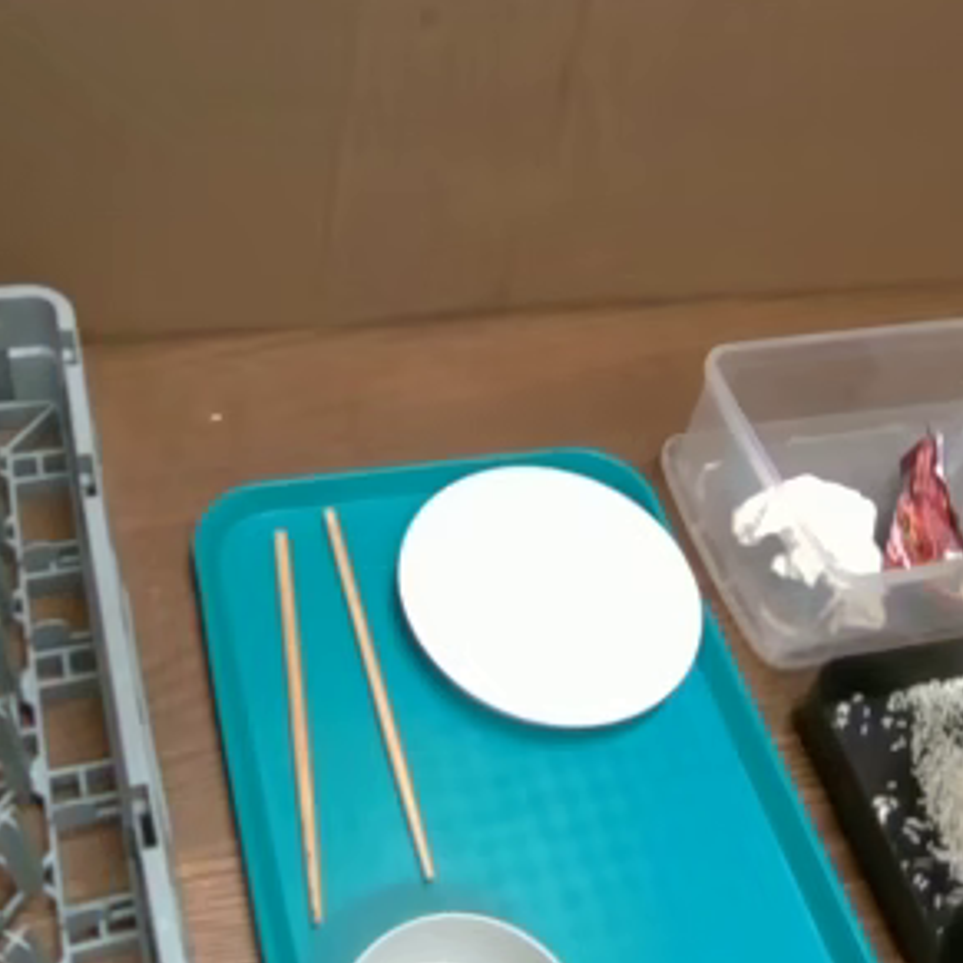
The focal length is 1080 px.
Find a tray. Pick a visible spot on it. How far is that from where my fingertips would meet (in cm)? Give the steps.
Where the fingertips would meet: at (411, 934), depth ≈ 9.5 cm
Tray: at (623, 835), depth ≈ 58.4 cm
Forward = object depth − fingertip depth = 58.4 − 9.5 = 48.9 cm
Right of the fingertips ≈ 11.0 cm
Down from the fingertips ≈ 11.9 cm
Total distance = √(forward² + right² + down²) = √(48.9² + 11.0² + 11.9²) = 51.5 cm
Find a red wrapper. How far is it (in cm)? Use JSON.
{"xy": [924, 484], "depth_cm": 72.8}
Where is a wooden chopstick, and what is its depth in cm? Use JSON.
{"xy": [388, 719], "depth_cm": 60.1}
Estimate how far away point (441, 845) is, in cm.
56.6
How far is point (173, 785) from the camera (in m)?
0.567
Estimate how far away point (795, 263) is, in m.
0.858
